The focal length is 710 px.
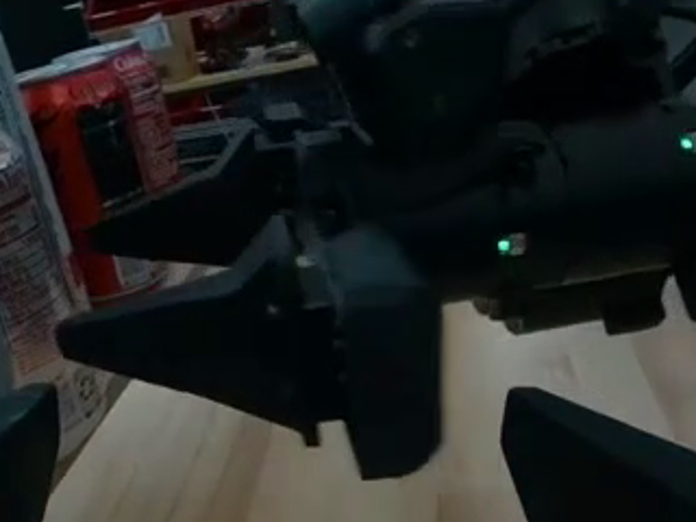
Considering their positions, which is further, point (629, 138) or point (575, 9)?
point (575, 9)

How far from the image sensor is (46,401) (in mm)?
94

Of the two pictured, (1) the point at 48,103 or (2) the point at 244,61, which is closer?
(1) the point at 48,103

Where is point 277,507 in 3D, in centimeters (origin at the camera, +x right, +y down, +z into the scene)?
(-4.3, 15.0, 41.9)

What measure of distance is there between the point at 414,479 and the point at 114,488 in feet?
0.65

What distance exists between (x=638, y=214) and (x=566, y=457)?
158 millimetres

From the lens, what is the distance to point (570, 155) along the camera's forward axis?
0.23 meters

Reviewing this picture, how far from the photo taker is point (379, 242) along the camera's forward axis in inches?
6.91

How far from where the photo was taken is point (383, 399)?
0.17 meters

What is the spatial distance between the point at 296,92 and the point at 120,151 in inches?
94.91

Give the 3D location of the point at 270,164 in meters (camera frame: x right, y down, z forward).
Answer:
(-0.031, -0.038, 0.281)

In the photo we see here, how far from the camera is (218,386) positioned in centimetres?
19.4

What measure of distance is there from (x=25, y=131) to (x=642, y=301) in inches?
9.93

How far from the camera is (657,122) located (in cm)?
24.2

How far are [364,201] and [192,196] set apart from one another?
0.09 meters

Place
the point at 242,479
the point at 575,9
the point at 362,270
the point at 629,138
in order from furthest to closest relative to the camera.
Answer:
the point at 242,479, the point at 575,9, the point at 629,138, the point at 362,270

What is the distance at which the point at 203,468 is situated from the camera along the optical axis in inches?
18.15

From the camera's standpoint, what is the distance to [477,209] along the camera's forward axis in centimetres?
22.5

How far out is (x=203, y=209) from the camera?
28.1 centimetres

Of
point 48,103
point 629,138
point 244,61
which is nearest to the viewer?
point 629,138

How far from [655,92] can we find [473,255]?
3.78 inches

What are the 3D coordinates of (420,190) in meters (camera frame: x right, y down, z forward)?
(0.021, -0.021, 0.221)

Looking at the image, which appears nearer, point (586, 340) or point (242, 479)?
point (242, 479)
